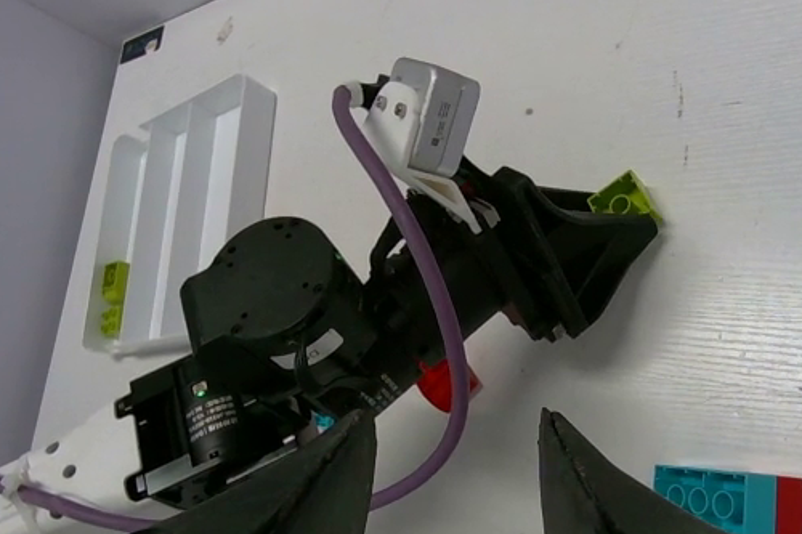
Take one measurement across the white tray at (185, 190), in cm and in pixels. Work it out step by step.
Real span ≈ 27.7 cm
Opposite edges: (162, 349), (201, 93)
Apparent span = √((201 - 162)² + (349 - 93)²) = 259 px
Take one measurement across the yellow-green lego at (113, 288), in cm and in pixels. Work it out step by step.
Real span ≈ 4.9 cm
Opposite edges: (111, 303), (117, 262)
Apparent span = √((117 - 111)² + (303 - 262)²) = 41 px
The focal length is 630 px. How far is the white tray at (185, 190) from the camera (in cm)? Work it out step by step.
Depth = focal length × real span / apparent span = 630 × 27.7 / 259 = 67.4 cm
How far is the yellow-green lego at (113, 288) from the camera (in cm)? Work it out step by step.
Depth = focal length × real span / apparent span = 630 × 4.9 / 41 = 75.3 cm
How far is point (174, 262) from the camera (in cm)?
67.2
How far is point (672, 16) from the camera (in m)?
0.40
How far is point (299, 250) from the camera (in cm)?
25.1
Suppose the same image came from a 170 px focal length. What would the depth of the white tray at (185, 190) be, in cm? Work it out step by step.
Depth = focal length × real span / apparent span = 170 × 27.7 / 259 = 18.2 cm
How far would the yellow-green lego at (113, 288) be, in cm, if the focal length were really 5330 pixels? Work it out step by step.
Depth = focal length × real span / apparent span = 5330 × 4.9 / 41 = 637.0 cm
